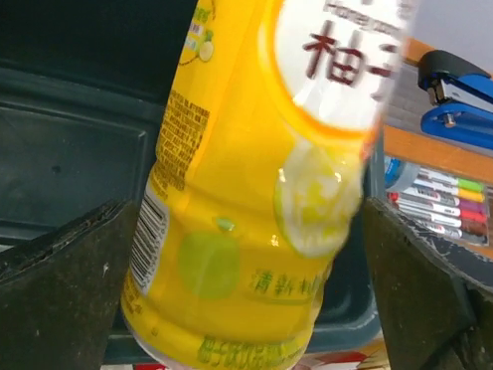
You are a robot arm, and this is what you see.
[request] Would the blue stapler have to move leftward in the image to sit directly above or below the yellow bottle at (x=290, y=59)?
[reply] Yes.
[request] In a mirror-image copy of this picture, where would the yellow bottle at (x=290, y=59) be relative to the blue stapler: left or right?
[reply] Right.
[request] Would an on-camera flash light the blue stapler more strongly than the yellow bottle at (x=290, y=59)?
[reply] No.
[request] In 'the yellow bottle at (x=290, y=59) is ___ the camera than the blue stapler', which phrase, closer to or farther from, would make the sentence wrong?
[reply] Farther from.
